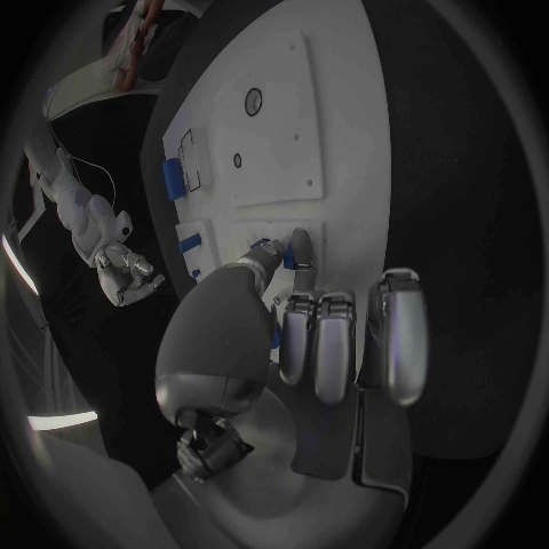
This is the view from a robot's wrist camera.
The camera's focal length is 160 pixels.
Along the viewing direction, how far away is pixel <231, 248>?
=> About 219 mm
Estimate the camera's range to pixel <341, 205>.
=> About 110 mm
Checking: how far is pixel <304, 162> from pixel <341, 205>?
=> About 38 mm
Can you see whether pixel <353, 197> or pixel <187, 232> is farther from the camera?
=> Pixel <187, 232>
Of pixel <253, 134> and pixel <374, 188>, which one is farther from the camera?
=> Pixel <253, 134>
